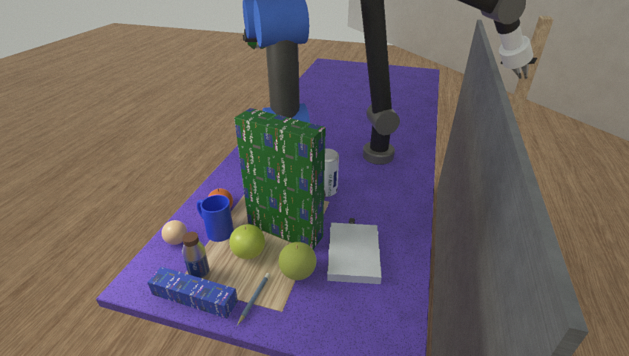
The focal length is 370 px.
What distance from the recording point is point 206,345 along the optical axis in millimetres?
1467

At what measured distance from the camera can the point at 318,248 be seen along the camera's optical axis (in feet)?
2.88

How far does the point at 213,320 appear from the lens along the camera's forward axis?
720 millimetres

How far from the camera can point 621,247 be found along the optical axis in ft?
6.26

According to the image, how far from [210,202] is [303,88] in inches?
37.40

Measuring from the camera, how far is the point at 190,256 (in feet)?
2.44

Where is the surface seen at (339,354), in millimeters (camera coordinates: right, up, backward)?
(44, -314, -666)

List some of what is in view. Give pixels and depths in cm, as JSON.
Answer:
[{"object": "bottle", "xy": [195, 256], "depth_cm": 74.5}, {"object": "box", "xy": [354, 254], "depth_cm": 83.2}, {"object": "ball", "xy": [173, 232], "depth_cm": 85.3}]

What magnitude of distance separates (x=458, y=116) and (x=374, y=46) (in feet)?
3.47

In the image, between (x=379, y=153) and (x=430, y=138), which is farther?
(x=430, y=138)

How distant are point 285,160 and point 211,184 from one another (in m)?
0.41

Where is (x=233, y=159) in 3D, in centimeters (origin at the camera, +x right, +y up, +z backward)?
(-26.1, 6.1, -120.2)

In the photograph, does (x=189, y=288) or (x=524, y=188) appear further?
(x=189, y=288)

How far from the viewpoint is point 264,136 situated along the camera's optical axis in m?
0.76

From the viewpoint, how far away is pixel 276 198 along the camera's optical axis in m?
0.83

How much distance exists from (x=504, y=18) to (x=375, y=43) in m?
0.34

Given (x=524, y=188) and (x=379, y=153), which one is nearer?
(x=524, y=188)

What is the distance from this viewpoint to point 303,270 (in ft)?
2.49
